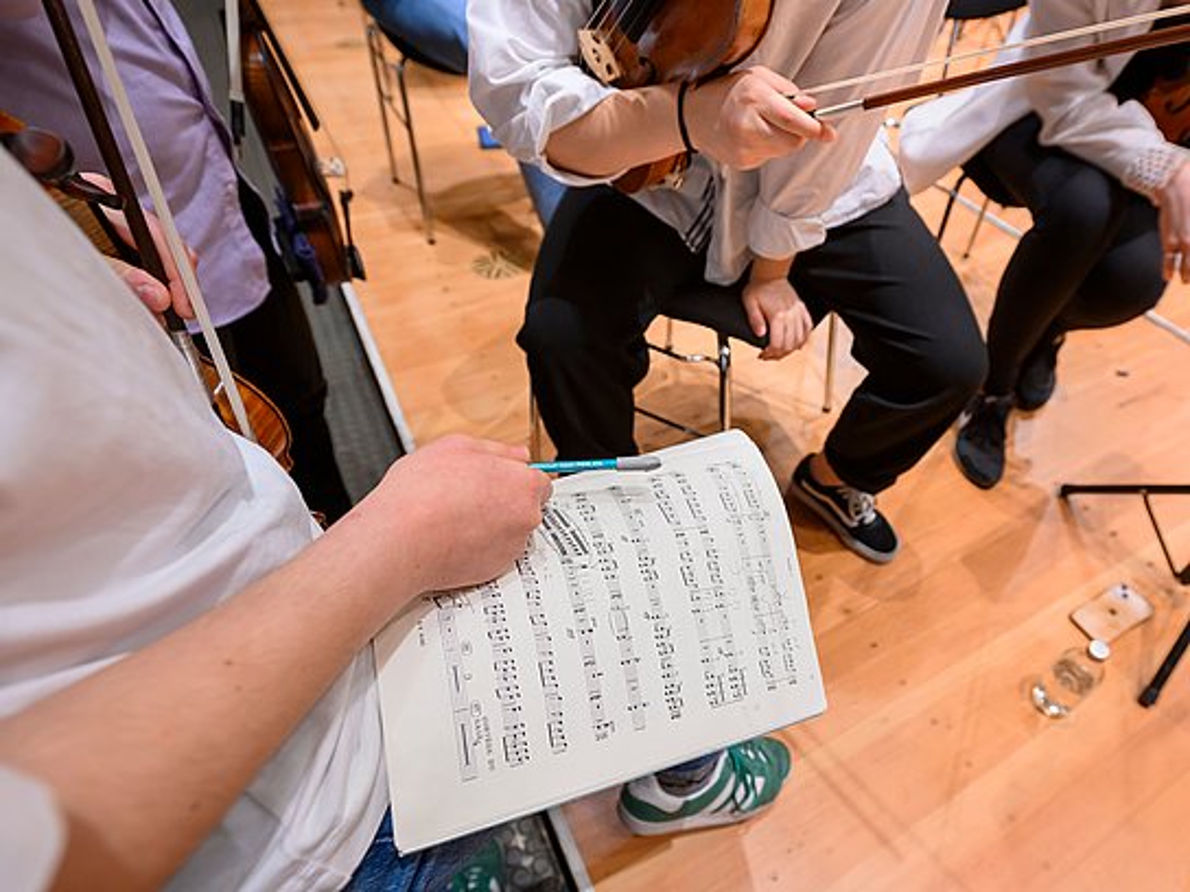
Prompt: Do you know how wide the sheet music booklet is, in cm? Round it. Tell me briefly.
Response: It measures about 20 cm.

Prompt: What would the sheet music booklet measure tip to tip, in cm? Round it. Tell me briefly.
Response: I'd put the sheet music booklet at 35 cm.

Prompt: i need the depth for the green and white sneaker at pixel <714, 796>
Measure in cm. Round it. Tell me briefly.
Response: Depth: 103 cm.

